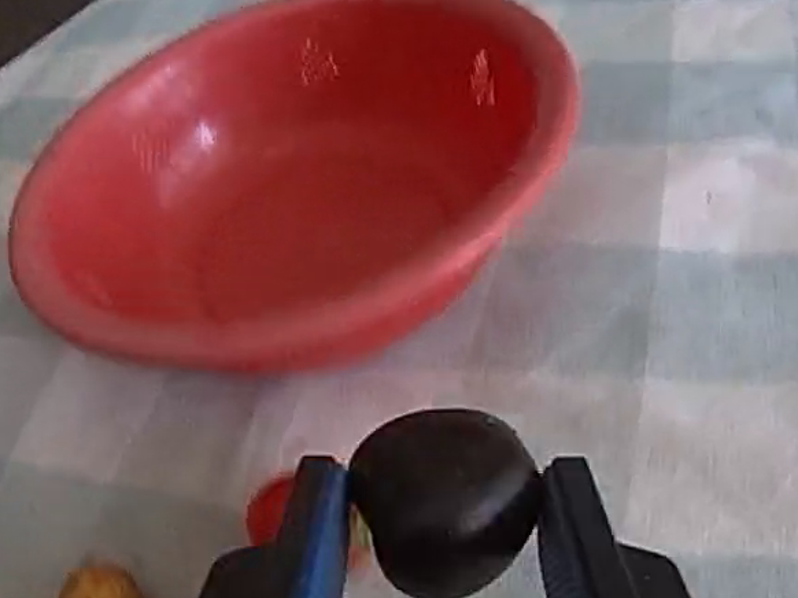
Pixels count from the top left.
Compared with the dark plum, which side is the bowl at pixel (287,195) on in the image, left or right?
left
Down or up in the picture: which way must the dark plum go to end up at the bowl at pixel (287,195)?
up
With the gripper camera view in mind, would the dark plum be narrower than 4.4 cm? Yes or no?
Yes.
Using the dark plum as the baseline, is the bowl at pixel (287,195) farther from the camera or closer to it?
farther
